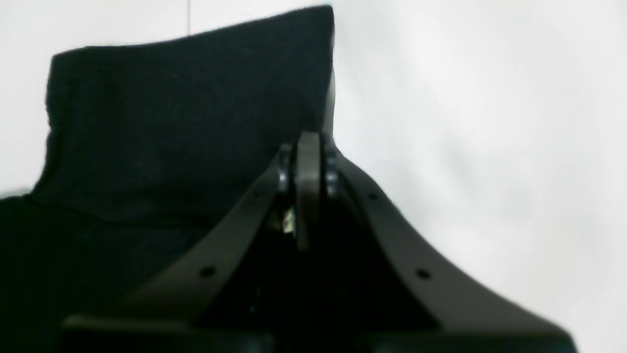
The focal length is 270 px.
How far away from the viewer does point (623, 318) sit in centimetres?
14.3

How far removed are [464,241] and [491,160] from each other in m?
0.052

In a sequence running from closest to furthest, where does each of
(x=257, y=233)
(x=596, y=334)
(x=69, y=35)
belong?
(x=257, y=233) < (x=596, y=334) < (x=69, y=35)

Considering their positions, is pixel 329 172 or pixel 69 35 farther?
pixel 69 35

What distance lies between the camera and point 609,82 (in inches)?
6.34

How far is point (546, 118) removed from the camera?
162 mm

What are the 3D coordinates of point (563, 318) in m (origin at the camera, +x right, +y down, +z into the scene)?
(0.137, 0.078, 0.146)

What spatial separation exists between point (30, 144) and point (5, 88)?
0.052 meters

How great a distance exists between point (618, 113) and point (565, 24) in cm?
6.5

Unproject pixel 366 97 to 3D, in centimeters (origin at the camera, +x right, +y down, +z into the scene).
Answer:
(3.4, -5.3, 17.8)

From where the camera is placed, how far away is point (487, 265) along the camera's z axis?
0.154m

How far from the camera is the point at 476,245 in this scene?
0.512ft

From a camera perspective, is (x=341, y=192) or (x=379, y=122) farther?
(x=379, y=122)

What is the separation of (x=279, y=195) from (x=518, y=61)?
7.10 inches

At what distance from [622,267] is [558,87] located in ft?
0.360

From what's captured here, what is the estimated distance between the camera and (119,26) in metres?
0.204

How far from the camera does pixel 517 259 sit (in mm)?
152

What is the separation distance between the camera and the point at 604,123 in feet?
0.516

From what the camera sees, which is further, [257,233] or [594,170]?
[594,170]

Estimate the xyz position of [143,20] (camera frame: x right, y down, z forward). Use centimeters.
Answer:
(-13.0, -11.9, 20.3)

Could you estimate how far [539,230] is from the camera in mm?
152

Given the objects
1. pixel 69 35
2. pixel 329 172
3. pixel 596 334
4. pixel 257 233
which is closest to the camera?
pixel 257 233

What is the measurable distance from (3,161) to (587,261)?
40.1cm
